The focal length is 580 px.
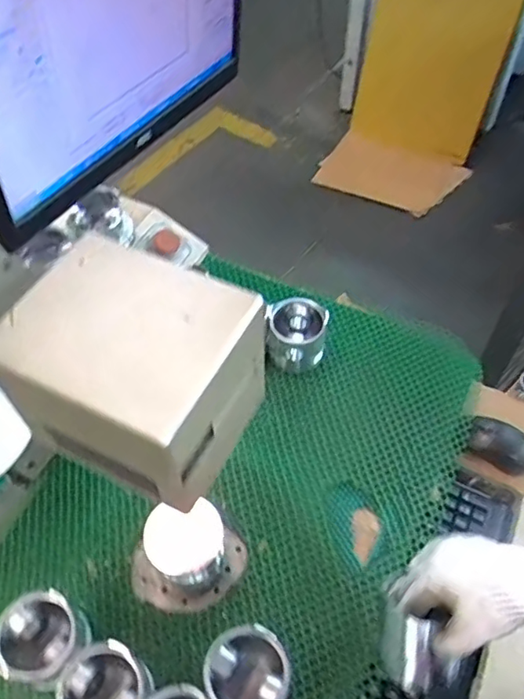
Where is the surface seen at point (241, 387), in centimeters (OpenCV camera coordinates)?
(-1.2, 2.2, 31.9)

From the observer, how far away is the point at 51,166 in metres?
0.575

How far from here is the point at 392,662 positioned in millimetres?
552

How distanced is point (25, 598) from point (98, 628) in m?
0.090

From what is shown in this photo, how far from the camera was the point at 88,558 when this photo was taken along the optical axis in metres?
0.628

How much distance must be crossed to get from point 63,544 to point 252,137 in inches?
94.12

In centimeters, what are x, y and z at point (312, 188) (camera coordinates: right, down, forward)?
(22.9, -72.5, 266.1)

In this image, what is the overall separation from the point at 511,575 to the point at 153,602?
36.4cm

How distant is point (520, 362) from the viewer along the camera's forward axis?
1.486 metres

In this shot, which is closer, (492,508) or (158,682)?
(158,682)

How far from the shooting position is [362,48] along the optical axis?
2.379 meters

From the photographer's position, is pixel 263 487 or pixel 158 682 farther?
pixel 263 487

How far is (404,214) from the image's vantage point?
241.0 cm

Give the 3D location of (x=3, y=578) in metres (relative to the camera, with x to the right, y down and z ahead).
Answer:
(-0.291, 0.258, 0.632)

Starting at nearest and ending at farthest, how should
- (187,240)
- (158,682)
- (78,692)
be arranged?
1. (78,692)
2. (158,682)
3. (187,240)

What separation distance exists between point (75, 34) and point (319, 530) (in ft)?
1.823

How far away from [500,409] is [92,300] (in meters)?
0.669

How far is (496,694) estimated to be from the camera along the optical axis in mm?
630

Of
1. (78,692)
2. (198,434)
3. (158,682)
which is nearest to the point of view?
(198,434)

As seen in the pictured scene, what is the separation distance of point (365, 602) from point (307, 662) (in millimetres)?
87

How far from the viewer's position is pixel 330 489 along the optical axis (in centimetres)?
68.2

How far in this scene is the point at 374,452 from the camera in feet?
2.360

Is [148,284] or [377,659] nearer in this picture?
[148,284]
